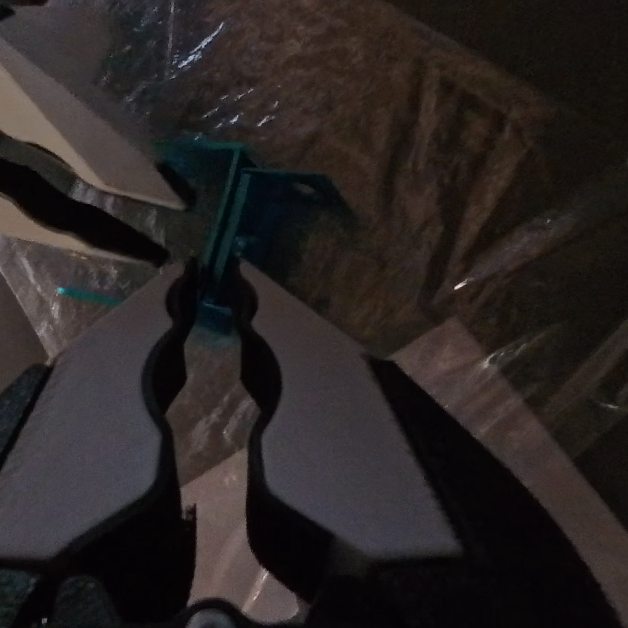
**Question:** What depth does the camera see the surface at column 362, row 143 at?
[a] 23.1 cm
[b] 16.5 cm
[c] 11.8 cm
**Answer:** [b] 16.5 cm

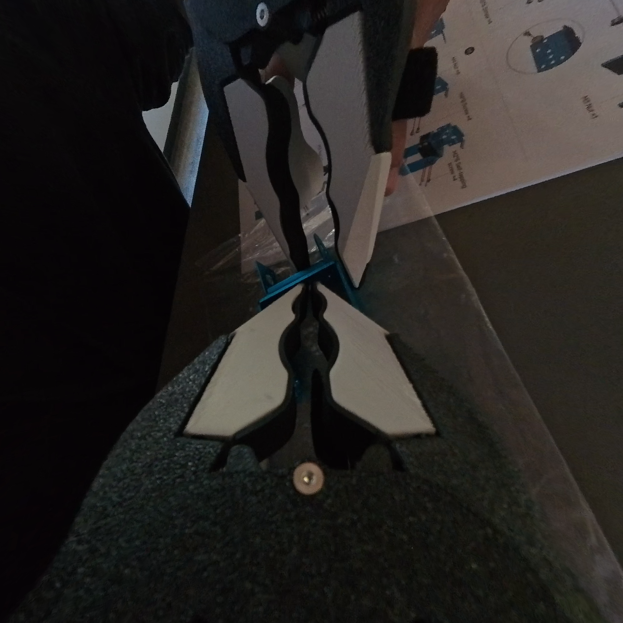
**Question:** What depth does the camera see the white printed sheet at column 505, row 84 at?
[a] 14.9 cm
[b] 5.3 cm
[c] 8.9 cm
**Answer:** [a] 14.9 cm

